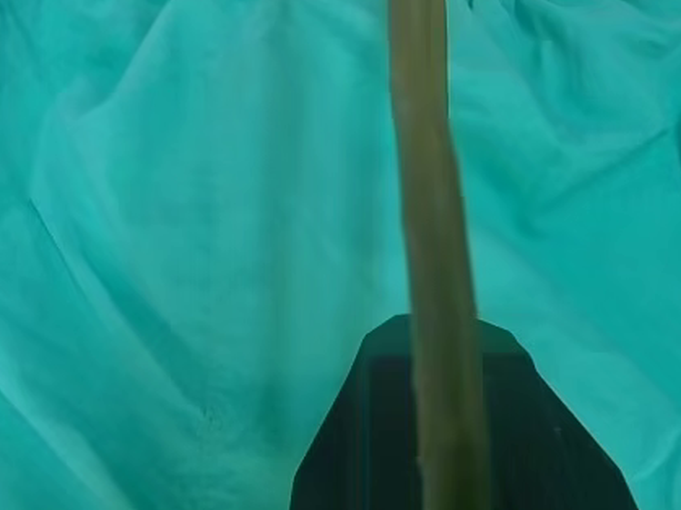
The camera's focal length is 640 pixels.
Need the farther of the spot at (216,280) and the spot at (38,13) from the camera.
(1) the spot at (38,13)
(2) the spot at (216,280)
1
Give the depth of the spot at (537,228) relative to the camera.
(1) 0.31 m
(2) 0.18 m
2
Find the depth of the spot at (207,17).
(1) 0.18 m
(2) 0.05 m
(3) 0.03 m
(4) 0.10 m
1
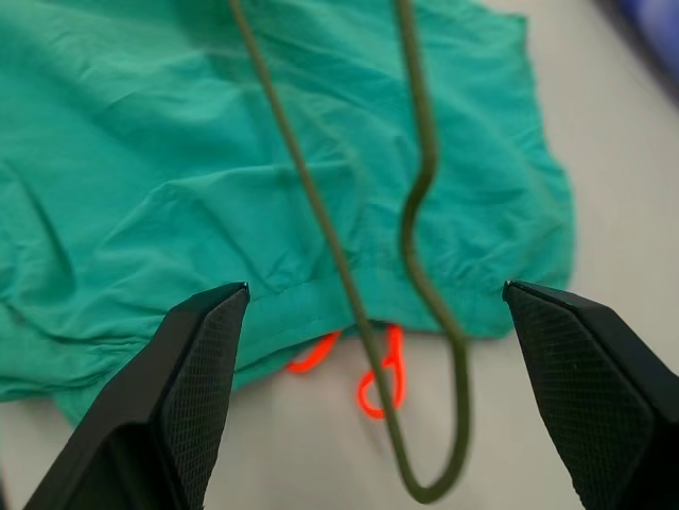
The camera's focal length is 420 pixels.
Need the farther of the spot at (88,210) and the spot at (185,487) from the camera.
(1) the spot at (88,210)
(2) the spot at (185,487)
1
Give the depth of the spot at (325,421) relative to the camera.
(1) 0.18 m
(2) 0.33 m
1
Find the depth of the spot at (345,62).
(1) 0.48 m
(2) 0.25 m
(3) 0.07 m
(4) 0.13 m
2
